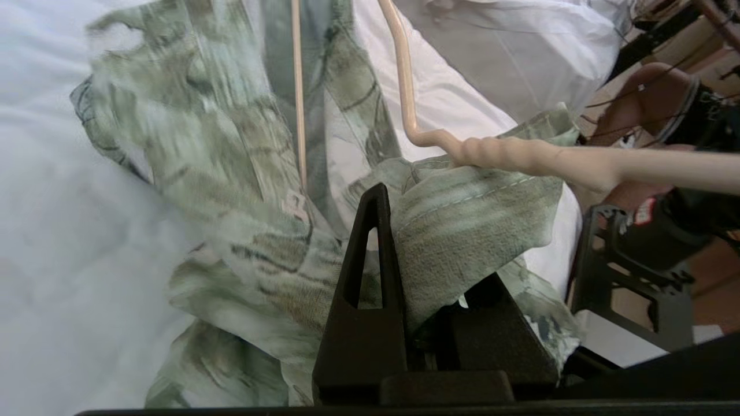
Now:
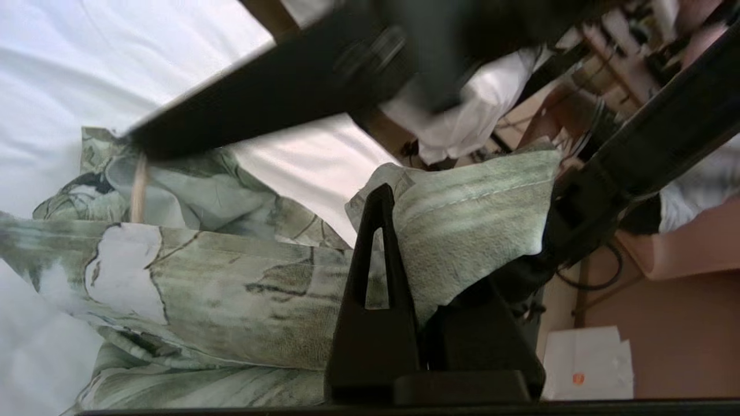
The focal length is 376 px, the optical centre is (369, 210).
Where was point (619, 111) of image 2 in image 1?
[716, 90]
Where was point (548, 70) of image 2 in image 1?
[638, 46]
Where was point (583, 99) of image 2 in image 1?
[674, 78]
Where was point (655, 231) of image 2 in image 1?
out of view
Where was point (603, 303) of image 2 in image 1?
[696, 301]
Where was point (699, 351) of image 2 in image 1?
out of view
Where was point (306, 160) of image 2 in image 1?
[439, 117]
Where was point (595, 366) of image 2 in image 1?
hidden
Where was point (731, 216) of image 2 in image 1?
out of view
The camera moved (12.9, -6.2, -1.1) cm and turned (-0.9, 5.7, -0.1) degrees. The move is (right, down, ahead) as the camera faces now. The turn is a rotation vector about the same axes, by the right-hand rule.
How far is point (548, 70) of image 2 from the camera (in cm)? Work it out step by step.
Same point in image 1: (638, 46)
Lens distortion: small
Without the rotation = (638, 46) rotated by (0.9, -5.7, 0.1) degrees = (587, 50)
Parallax in x = 587 - 548 = 39 px
Pixels from centre = 587 - 369 = 218 px
Depth = (focal length * move right - pixels from centre * move ahead) / parallax = (376 * 12.9 - 218 * (-1.1)) / 39 = (4850.4 - (-239.8)) / 39 = 5090.2 / 39 = 130.5 cm
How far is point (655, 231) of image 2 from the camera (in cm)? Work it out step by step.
Same point in image 1: out of view, so can't triangulate
Depth by eye ~ 125.4 cm
